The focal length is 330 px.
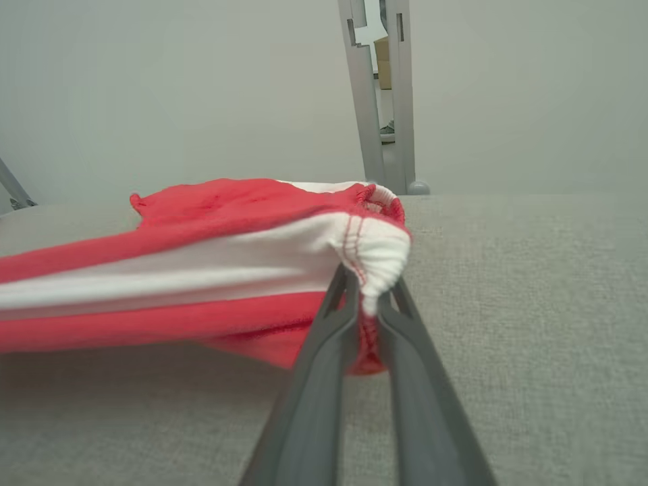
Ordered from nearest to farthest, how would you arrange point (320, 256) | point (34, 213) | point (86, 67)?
point (320, 256), point (34, 213), point (86, 67)

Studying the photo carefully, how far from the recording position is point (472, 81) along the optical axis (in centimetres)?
47.0

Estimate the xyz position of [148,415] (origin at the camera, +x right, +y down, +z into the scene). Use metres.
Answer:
(-0.085, 0.085, 0.170)

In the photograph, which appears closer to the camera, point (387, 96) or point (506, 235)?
point (506, 235)

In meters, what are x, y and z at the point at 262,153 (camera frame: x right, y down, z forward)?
(-0.118, -0.174, 0.660)

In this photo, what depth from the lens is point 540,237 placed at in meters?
0.220

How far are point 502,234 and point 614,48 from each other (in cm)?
39.3

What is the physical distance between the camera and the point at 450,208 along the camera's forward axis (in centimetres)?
27.7

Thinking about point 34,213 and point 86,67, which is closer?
point 34,213

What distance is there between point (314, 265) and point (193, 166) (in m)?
0.703

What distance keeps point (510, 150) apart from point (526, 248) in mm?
371

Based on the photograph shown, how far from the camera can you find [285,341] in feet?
0.370

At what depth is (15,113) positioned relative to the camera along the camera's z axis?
0.797 metres

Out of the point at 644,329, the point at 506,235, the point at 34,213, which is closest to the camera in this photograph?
the point at 644,329

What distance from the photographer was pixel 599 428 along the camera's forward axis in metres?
0.120

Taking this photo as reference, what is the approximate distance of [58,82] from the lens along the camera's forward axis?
70.7 cm

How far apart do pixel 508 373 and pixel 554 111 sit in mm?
477

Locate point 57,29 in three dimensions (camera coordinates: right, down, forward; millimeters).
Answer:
(-493, -396, 635)

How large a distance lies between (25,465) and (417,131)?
1.839 feet

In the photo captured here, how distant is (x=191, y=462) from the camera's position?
0.483ft

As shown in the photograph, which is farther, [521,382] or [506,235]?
[506,235]

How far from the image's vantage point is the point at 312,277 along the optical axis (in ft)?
0.352
